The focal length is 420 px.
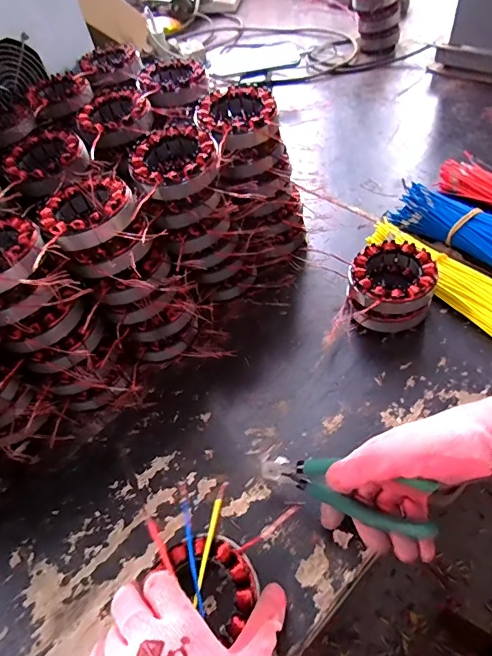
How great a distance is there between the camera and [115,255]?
1.272ft

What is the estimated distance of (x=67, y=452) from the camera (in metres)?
0.438

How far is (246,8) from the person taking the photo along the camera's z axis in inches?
49.47

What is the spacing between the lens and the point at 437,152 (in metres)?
0.661

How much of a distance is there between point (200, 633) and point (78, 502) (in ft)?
0.653

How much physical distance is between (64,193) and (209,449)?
285 mm

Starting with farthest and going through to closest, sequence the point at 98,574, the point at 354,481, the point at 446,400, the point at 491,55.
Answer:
1. the point at 491,55
2. the point at 446,400
3. the point at 98,574
4. the point at 354,481

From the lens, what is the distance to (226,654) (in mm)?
255

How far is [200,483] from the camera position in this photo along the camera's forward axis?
395 mm

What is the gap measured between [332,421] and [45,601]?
29.1cm

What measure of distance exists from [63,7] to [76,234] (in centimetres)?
42.8

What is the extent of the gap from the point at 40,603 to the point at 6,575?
0.147ft

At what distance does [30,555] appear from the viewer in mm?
377

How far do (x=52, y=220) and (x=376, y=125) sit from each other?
60.1 centimetres

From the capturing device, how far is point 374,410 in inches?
16.25

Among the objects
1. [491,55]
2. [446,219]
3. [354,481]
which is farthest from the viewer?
[491,55]

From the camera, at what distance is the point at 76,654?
32.4 cm

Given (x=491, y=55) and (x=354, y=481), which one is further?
(x=491, y=55)

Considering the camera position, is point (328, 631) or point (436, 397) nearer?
point (436, 397)

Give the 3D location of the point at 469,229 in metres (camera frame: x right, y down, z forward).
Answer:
(0.263, -0.116, 0.498)

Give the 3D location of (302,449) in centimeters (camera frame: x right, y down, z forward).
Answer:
(5.3, 11.5, 40.0)

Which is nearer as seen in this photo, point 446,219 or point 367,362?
point 367,362

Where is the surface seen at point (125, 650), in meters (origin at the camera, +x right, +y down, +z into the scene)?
(-0.072, 0.191, 0.252)
